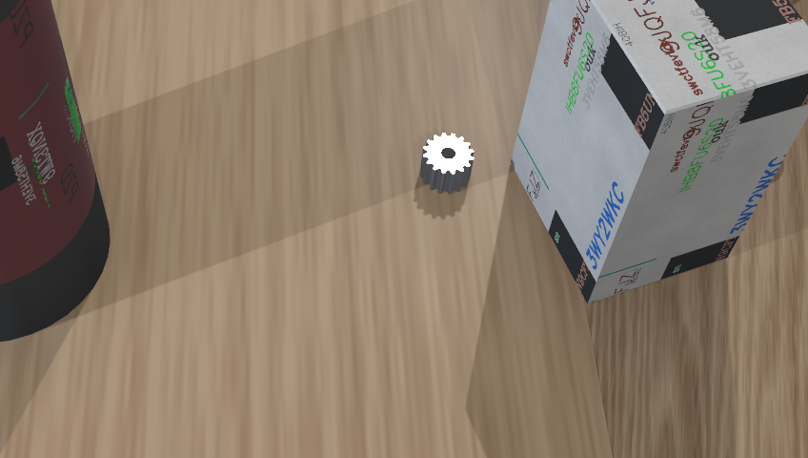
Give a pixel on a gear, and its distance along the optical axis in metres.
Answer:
(446, 163), 0.488 metres

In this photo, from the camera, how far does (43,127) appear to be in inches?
14.72

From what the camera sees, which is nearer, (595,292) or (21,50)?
(21,50)

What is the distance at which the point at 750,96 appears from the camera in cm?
38.2

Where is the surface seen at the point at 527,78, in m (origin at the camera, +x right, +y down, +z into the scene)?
(0.057, -0.070, 0.537)

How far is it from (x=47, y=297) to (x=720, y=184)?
25.5 centimetres

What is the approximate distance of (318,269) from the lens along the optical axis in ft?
1.550

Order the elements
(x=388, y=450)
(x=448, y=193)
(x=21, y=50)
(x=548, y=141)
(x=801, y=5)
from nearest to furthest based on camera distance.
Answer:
(x=21, y=50)
(x=388, y=450)
(x=548, y=141)
(x=448, y=193)
(x=801, y=5)

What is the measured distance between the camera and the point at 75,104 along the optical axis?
40.4 cm

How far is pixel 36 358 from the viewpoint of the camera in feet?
1.450

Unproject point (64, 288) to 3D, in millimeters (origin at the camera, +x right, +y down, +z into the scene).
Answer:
(-129, 23, 440)

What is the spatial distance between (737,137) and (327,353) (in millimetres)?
174

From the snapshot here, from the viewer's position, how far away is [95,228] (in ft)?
1.461

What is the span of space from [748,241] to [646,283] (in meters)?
0.053

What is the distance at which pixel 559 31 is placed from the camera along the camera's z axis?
425 mm

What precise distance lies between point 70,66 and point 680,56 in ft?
0.918

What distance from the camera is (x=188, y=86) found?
52.0cm

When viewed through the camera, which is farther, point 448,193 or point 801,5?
point 801,5
